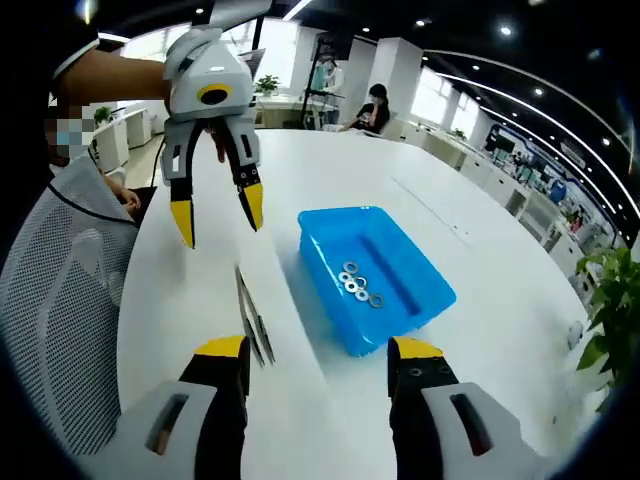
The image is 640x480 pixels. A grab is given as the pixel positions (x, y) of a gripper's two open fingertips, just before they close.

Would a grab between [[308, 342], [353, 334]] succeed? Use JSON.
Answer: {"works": false, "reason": "off_balance"}

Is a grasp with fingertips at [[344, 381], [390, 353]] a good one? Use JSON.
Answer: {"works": false, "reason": "finger_hits_object"}

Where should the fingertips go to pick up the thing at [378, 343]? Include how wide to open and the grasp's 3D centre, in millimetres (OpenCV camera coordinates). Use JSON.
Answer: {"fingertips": [[300, 296], [345, 283]], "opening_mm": 51, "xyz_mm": [2, 45, 209]}

